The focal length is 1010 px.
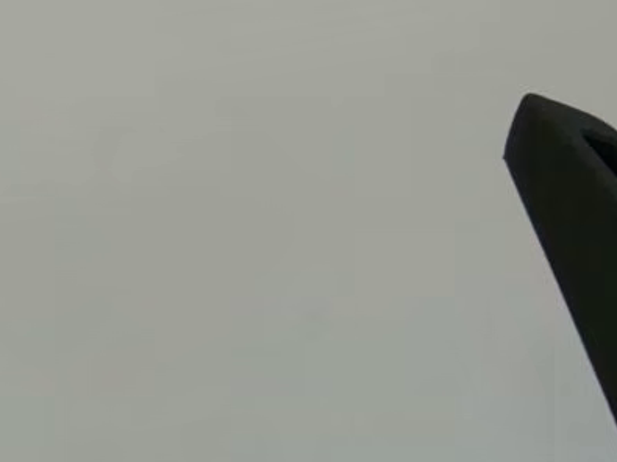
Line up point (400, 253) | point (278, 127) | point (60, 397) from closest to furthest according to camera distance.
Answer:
point (60, 397), point (400, 253), point (278, 127)

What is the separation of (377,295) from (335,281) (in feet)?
0.060

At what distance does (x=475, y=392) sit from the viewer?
40.8 cm

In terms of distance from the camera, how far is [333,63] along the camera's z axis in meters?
0.558

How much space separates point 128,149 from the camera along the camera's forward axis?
0.503 m

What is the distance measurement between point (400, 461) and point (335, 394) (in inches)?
1.41

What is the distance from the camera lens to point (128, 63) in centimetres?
55.7

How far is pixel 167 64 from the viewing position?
555 mm

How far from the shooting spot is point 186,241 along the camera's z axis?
459 millimetres

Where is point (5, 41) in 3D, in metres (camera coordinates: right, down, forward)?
(-0.179, -0.113, 0.572)

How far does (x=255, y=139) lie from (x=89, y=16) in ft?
0.503

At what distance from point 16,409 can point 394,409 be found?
0.476 feet

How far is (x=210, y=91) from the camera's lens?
0.538m

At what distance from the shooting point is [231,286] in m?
0.439

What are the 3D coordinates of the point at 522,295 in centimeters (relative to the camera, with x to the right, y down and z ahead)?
(8.3, 2.6, 44.4)

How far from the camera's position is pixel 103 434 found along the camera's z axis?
1.259 feet

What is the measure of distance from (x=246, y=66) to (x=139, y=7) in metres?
0.090

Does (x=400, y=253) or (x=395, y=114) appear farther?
(x=395, y=114)

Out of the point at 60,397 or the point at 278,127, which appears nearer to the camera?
the point at 60,397

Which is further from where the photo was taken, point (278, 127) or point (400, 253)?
point (278, 127)

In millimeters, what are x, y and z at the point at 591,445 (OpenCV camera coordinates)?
(96, 75, 394)

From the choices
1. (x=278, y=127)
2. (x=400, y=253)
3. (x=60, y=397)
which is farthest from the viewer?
(x=278, y=127)

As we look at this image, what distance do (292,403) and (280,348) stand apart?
0.027 m
